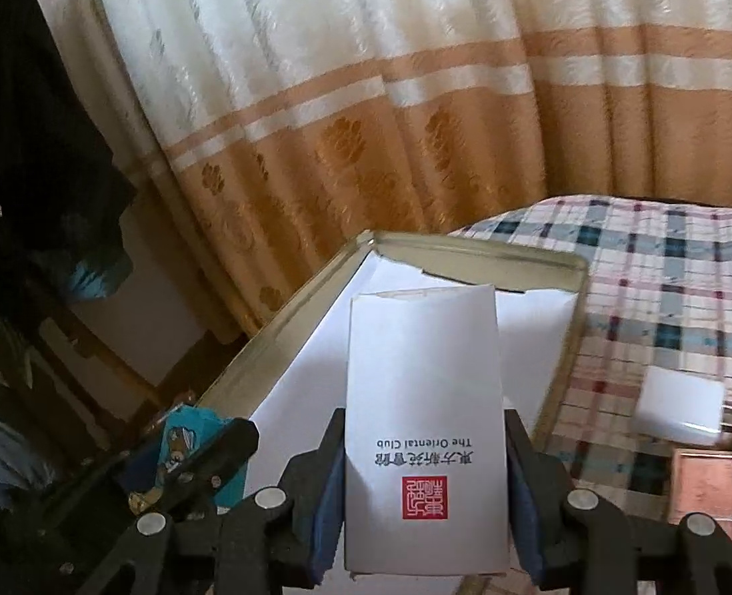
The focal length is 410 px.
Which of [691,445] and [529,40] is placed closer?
[691,445]

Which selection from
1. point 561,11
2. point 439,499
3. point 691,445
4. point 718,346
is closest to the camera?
point 439,499

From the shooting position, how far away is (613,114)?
0.349 meters

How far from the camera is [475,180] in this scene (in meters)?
0.570

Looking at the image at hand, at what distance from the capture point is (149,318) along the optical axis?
1.271 metres

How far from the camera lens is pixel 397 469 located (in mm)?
93

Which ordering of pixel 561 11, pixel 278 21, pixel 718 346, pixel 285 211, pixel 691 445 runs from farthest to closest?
pixel 285 211, pixel 278 21, pixel 561 11, pixel 718 346, pixel 691 445

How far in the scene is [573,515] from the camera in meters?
0.063

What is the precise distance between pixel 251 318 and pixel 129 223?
0.516 metres

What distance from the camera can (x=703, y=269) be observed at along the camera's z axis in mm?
249

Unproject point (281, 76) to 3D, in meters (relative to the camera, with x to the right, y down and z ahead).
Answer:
(-0.136, -0.331, 0.545)

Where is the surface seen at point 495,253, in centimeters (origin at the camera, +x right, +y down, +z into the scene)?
(9.6, -3.4, 29.5)

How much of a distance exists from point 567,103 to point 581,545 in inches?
17.87

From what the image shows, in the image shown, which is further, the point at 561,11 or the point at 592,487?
the point at 561,11

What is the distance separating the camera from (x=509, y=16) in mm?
338

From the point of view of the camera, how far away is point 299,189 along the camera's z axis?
29.15 inches

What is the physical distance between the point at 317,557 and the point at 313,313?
0.265 metres

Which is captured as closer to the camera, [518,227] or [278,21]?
[518,227]

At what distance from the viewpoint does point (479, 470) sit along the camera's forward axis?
0.289ft

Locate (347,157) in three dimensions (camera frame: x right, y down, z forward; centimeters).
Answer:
(-3.3, -22.3, 62.9)

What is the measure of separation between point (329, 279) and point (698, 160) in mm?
392

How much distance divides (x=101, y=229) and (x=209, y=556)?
80.2 cm

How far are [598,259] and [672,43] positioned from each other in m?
0.235
